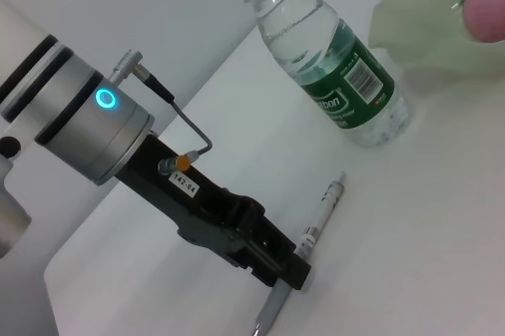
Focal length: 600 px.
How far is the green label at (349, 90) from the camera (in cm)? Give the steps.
Physical span ≈ 5.5 cm
Edges: (325, 112), (379, 64)
Apparent span = √((379 − 325)² + (112 − 64)²) = 72 px
Depth = focal length × physical span ÷ apparent span = 600 × 5.5 ÷ 72 = 45.8 cm
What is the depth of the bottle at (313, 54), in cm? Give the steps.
Physical span ≈ 5.7 cm
Edges: (291, 76), (347, 24)
Apparent span = √((347 − 291)² + (76 − 24)²) = 76 px
Depth = focal length × physical span ÷ apparent span = 600 × 5.7 ÷ 76 = 45.0 cm
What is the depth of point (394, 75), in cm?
54.5
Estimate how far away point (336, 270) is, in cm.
41.8
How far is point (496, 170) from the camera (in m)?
0.381
